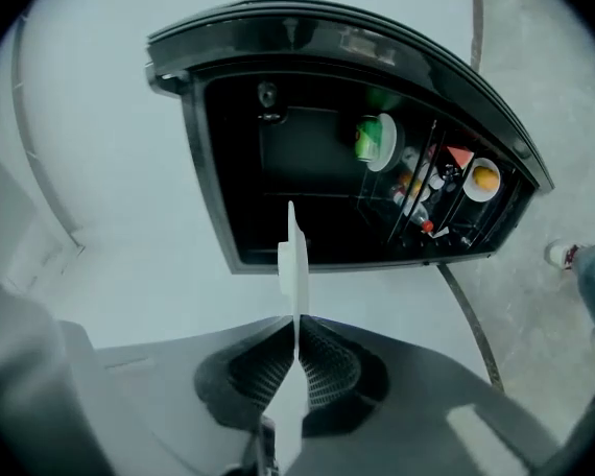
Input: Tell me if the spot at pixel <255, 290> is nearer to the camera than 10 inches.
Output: nope
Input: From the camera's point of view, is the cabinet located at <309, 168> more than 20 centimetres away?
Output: yep
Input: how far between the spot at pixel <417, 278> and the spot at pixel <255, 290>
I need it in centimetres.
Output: 71.1 centimetres
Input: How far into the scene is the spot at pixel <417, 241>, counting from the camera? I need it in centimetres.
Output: 40.5 centimetres
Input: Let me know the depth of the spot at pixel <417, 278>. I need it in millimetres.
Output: 606 millimetres
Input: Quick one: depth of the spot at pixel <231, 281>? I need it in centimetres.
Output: 58.0 centimetres
